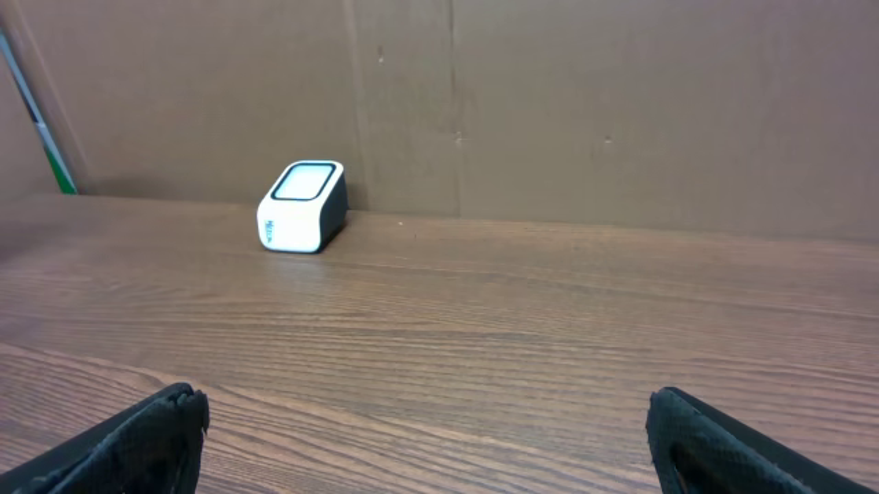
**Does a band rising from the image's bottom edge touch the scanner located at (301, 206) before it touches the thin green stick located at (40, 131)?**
yes

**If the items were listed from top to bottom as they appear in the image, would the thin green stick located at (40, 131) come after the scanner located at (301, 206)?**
no

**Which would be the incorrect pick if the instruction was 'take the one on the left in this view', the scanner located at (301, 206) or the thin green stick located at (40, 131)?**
the scanner

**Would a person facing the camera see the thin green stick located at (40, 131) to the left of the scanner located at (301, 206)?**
no

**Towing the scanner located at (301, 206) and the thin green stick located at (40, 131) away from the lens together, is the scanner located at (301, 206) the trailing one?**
yes

